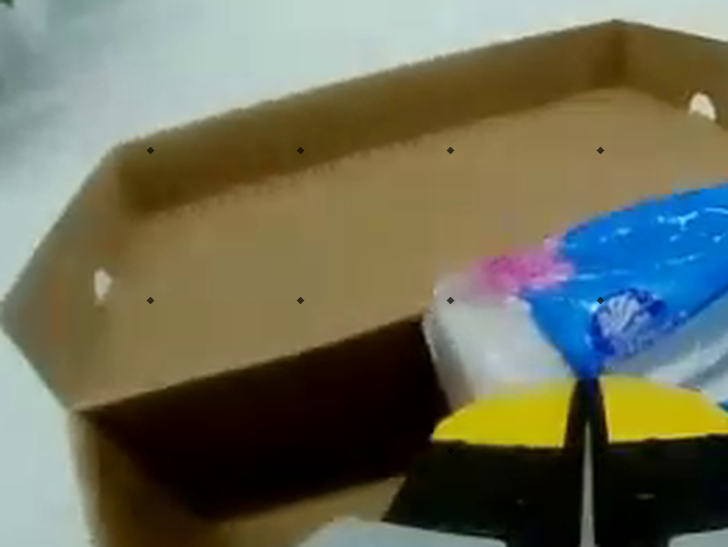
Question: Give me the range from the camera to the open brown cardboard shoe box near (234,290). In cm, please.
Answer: 22.7

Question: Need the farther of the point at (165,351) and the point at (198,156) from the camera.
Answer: point at (198,156)

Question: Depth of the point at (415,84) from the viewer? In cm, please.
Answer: 29.5

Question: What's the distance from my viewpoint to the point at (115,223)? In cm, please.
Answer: 27.8

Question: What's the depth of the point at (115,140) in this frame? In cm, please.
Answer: 37.6

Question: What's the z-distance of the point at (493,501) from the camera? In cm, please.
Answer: 7.4

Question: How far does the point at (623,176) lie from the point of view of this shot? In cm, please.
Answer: 21.5

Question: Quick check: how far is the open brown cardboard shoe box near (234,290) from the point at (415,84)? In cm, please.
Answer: 14.8

